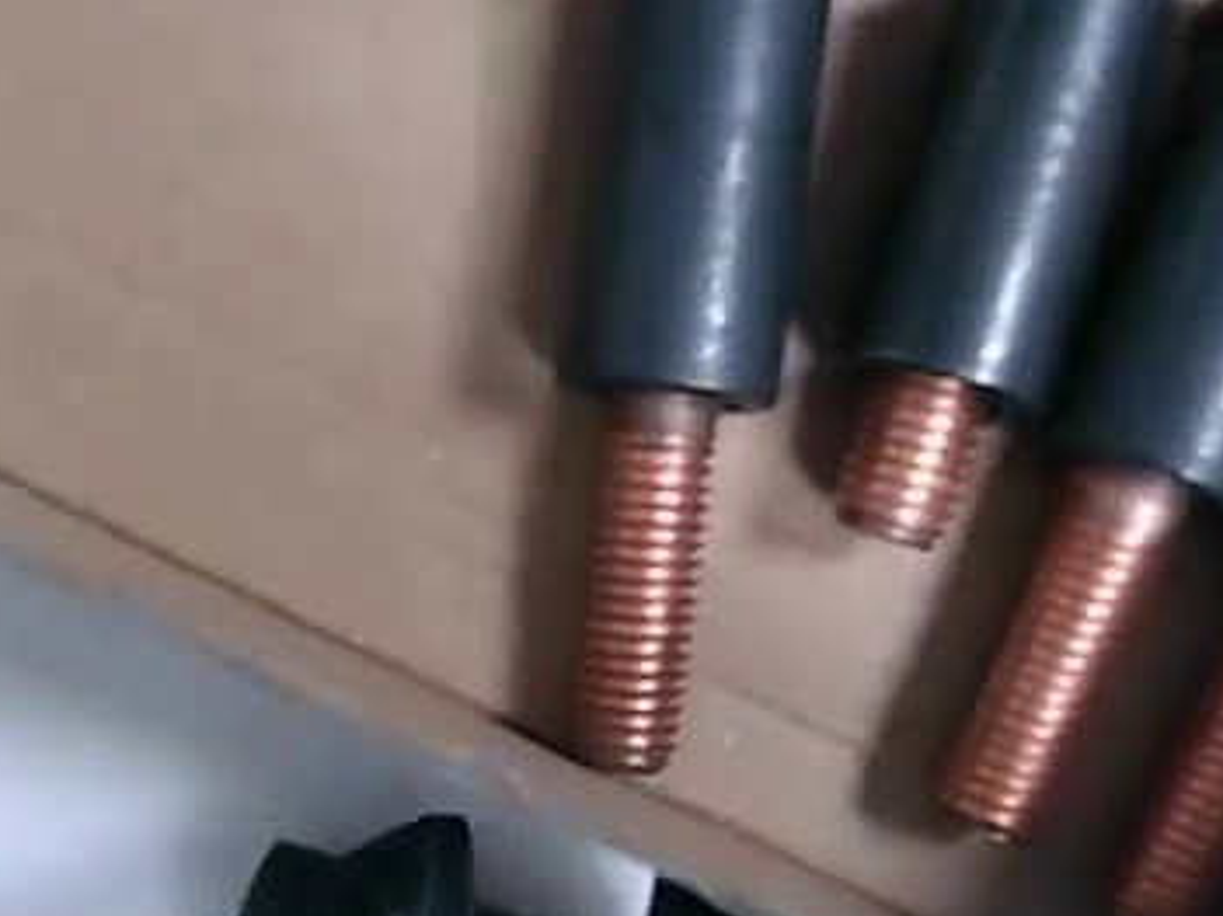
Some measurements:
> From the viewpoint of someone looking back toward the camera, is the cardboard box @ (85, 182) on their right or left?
right
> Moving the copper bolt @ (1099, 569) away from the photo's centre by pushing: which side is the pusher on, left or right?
left
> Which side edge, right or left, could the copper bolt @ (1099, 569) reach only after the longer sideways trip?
left
